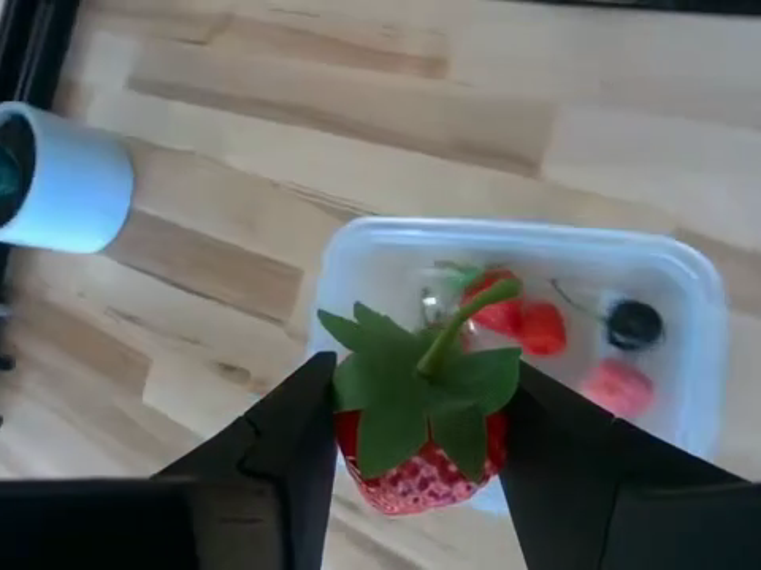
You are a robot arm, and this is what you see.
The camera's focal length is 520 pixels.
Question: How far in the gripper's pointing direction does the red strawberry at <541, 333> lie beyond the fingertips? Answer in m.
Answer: approximately 0.135 metres

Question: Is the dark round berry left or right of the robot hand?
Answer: right

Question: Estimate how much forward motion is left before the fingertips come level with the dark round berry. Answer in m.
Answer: approximately 0.122 metres

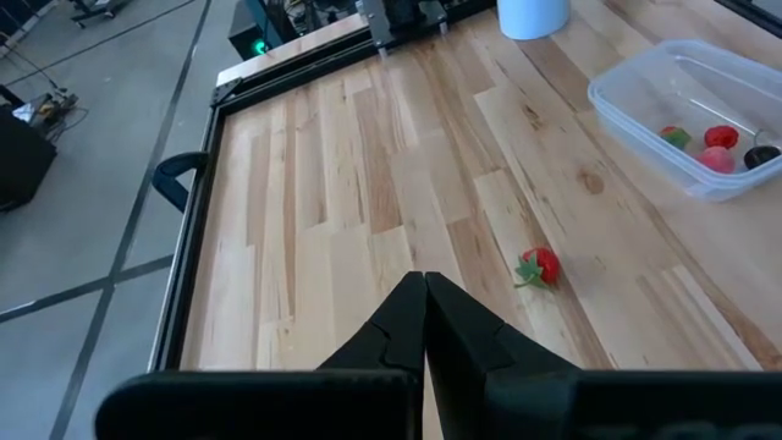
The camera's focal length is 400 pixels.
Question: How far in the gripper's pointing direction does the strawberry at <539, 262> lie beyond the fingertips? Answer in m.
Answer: approximately 0.219 metres

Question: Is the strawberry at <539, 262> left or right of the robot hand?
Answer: right

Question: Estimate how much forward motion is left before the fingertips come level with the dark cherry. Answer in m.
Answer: approximately 0.253 metres

